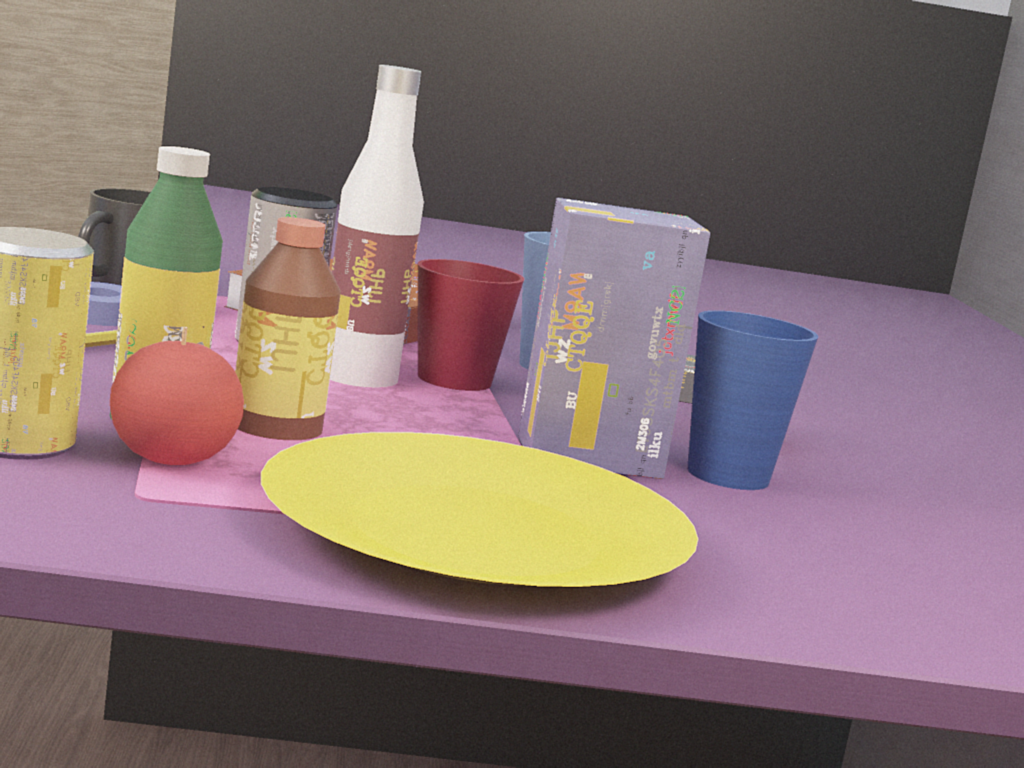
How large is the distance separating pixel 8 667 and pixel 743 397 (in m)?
1.635

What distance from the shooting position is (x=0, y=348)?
847mm

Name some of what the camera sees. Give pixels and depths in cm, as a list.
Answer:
- bottle (288,336): 95.8 cm
- box (612,336): 99.4 cm

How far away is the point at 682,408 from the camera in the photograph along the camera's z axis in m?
1.233

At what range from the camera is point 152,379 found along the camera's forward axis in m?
0.860

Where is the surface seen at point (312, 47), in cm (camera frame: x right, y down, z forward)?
(-25.7, -43.4, 198.2)

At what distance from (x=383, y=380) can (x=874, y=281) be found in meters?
1.136

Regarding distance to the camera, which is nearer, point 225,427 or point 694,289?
point 225,427

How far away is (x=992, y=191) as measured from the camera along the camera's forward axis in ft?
6.594

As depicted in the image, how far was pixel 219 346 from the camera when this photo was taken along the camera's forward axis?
1.185m

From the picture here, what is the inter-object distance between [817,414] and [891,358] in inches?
13.06

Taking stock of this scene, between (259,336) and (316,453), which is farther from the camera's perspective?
(259,336)

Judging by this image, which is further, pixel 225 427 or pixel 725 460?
pixel 725 460

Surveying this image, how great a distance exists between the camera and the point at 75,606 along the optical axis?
2.401 feet

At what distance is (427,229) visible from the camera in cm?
194.5

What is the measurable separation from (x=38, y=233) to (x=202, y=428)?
0.148 m

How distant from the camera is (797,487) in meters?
1.062

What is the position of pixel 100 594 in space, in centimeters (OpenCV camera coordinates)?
(-19.6, 10.0, 73.1)
